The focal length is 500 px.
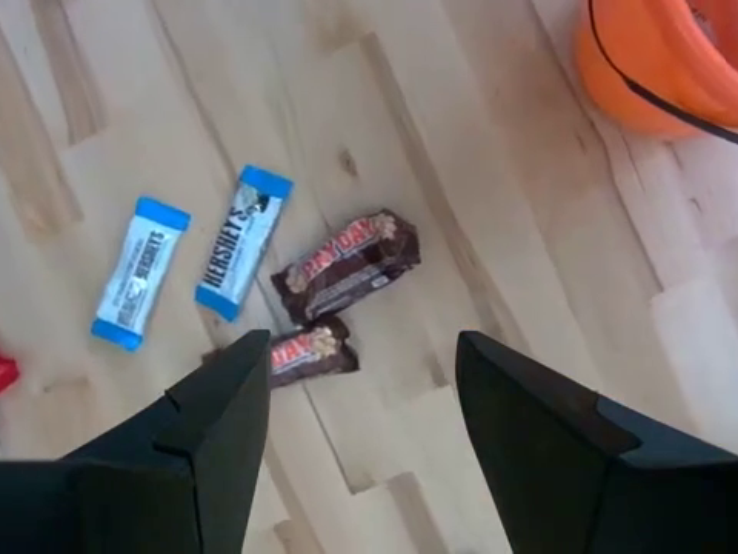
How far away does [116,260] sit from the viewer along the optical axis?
1.029ft

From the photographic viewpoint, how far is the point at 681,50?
0.18m

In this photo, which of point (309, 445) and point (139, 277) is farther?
point (309, 445)

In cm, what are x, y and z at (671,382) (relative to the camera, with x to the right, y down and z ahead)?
(18.9, 6.6, 32.7)

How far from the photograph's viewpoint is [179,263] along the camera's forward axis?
12.39 inches

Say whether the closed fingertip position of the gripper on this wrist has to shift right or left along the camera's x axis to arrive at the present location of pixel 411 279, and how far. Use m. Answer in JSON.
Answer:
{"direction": "right", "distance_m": 0.024}

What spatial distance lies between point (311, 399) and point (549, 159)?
0.21m

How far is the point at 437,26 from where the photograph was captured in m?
0.31

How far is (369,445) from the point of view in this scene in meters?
0.33

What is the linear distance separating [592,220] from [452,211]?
0.09 metres

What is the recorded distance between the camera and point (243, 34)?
307 millimetres

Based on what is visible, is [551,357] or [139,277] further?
[551,357]

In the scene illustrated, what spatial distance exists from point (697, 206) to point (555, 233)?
8.7 cm

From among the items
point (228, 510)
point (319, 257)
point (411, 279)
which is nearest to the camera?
point (228, 510)

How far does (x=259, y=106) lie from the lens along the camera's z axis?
0.31 m

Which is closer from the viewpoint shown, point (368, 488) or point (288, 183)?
point (288, 183)

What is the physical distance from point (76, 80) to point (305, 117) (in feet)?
0.50

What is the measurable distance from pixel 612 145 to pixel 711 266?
97 millimetres

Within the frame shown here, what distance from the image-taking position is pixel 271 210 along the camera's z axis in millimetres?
304

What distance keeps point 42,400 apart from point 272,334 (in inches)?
6.49

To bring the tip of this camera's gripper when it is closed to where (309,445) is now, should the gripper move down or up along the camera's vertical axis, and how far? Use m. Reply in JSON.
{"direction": "down", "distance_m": 0.092}

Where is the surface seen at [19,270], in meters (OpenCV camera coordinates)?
(-0.233, -0.005, 0.312)

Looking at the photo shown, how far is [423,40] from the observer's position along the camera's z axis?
310 millimetres

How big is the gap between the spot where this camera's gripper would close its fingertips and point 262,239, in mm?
212

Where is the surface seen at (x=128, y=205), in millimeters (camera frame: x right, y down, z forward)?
(-156, -46, 312)

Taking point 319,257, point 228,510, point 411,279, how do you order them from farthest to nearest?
point 411,279 → point 319,257 → point 228,510

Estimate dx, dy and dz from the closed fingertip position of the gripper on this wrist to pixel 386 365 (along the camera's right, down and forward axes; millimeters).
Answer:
(9, 39, 213)
